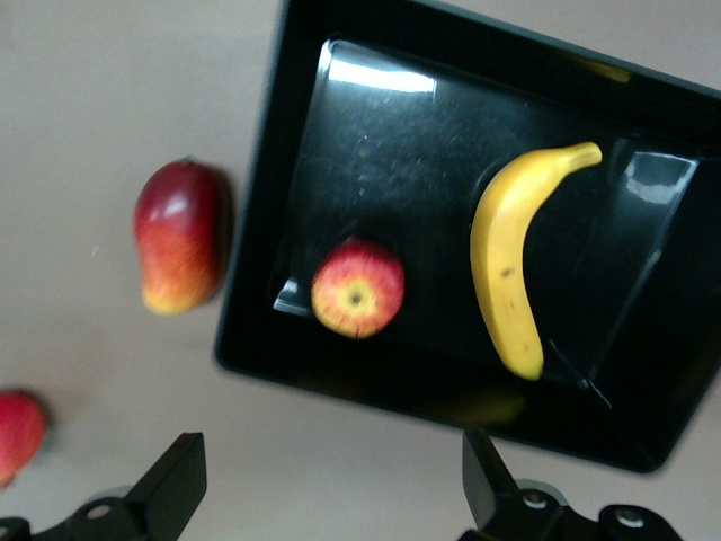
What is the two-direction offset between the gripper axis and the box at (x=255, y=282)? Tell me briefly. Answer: You'd move 6.9cm to the left and 4.4cm up.
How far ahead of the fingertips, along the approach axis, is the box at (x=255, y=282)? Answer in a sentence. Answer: The approach depth from the fingertips to the box at (x=255, y=282) is about 15.7cm.
